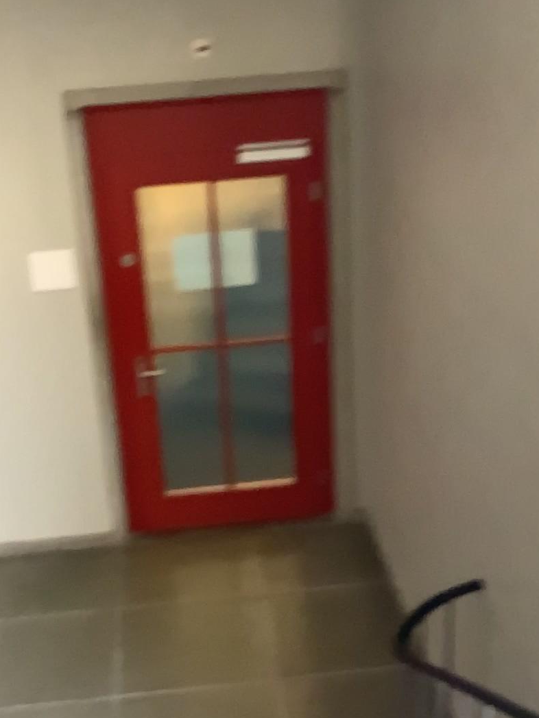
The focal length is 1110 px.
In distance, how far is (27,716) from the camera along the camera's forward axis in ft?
15.7

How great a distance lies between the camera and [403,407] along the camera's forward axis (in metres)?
4.99

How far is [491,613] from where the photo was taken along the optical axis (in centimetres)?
394

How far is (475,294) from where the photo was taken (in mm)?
3824

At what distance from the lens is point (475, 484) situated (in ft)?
13.2

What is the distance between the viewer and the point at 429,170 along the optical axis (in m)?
4.27
